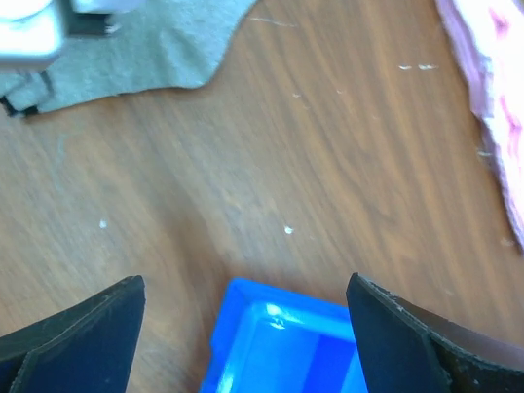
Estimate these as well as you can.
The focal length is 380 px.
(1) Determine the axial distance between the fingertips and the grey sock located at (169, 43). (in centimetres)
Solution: 19.6 centimetres
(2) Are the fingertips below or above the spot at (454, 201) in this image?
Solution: below
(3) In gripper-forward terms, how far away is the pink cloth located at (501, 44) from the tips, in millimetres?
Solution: 225 millimetres
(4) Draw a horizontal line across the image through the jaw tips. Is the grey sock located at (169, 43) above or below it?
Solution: above
